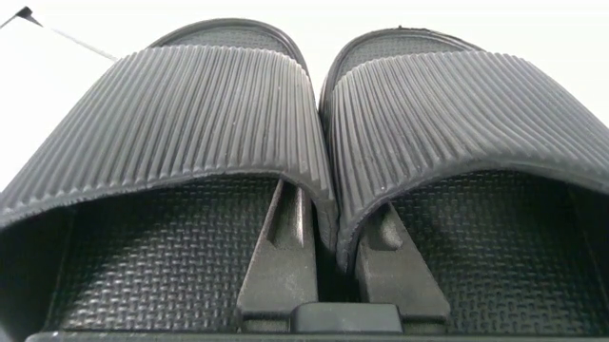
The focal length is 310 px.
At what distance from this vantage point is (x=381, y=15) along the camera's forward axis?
1.249ft

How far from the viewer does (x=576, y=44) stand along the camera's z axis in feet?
1.081

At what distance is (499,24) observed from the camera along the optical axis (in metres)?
0.356

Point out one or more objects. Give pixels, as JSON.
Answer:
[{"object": "ribbed straps", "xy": [219, 114]}]

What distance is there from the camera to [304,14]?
398 mm

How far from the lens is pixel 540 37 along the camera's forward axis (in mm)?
341

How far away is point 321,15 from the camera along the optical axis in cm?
39.4
